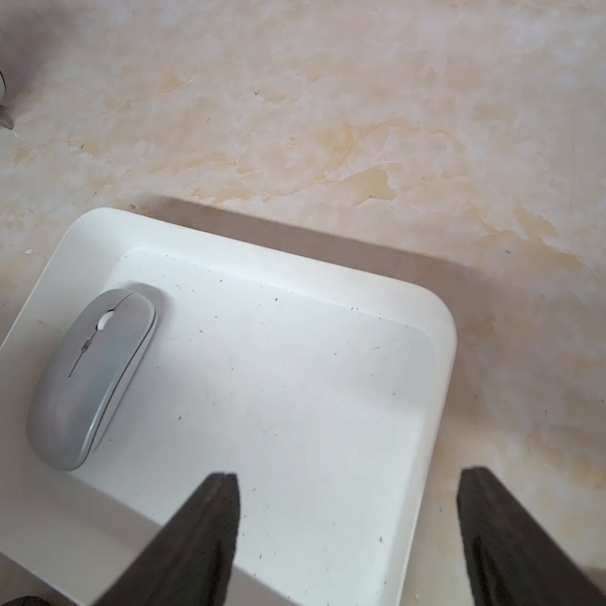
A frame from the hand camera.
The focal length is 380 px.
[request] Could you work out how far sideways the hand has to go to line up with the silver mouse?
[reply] Left by 15.8 cm.
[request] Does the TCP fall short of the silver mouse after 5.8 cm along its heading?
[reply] Yes.
